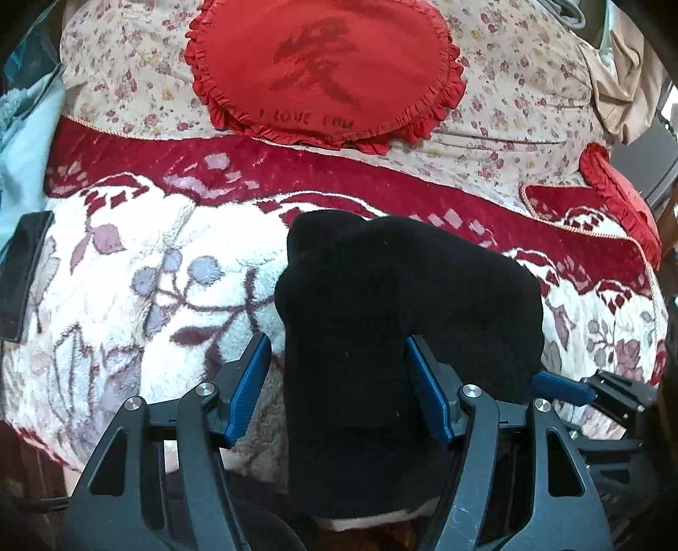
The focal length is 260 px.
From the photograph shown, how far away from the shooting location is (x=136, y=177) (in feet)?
0.692

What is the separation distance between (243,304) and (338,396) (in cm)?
9.4

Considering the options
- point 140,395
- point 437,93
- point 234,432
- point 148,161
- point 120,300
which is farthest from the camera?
point 437,93

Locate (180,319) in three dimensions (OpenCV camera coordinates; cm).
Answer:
(-10.4, 2.8, 15.1)

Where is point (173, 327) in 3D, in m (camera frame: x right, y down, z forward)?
(-0.108, 0.033, 0.147)

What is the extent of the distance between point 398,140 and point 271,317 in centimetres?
39.5

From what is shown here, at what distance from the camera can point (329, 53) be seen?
24.0 centimetres

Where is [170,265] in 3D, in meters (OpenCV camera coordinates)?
(-0.124, -0.010, 0.167)

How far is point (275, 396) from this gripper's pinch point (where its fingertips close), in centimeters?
5.5

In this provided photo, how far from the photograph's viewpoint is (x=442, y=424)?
6.7 cm

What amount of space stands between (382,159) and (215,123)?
0.278m

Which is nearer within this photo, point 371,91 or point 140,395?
point 140,395

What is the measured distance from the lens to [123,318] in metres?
0.137

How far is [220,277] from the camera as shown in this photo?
0.565 feet

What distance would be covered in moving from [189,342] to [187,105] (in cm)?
43.2

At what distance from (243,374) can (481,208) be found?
0.333 m

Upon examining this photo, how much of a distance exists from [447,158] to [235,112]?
38.9 centimetres

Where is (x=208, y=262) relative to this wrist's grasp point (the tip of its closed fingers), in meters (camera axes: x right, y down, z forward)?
(-0.094, -0.046, 0.045)

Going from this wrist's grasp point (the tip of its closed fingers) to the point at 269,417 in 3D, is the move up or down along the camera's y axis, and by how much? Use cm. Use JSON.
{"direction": "down", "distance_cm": 5.0}

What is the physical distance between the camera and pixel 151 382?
0.418 feet

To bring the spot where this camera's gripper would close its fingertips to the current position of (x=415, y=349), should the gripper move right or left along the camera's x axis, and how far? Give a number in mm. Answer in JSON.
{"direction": "right", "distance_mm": 34}

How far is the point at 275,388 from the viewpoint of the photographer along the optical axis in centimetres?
14.7

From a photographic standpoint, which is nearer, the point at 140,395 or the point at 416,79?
the point at 140,395

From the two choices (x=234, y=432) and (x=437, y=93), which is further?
(x=437, y=93)

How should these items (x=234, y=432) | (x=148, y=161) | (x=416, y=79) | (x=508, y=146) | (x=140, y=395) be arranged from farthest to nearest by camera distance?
1. (x=508, y=146)
2. (x=416, y=79)
3. (x=148, y=161)
4. (x=140, y=395)
5. (x=234, y=432)

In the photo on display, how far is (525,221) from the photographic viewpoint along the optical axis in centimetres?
32.5

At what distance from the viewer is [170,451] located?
0.386 feet
